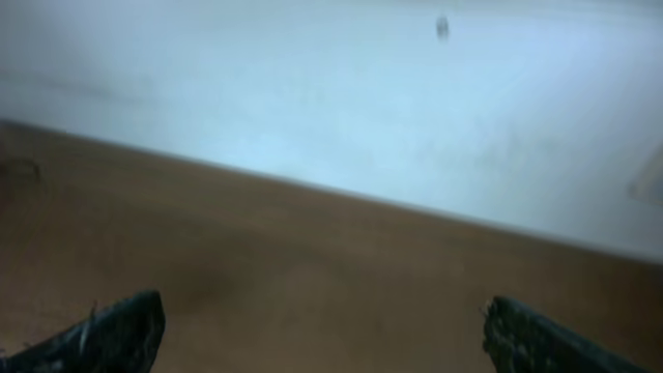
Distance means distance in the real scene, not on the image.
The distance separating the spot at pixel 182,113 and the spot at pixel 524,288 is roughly 0.710 m.
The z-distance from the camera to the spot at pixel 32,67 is 0.726 m.
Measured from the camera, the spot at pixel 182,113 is 0.691 m away.
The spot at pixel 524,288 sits 0.540 m from the camera.
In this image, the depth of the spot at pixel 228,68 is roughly 0.597 m.
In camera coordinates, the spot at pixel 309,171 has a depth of 0.697 m.
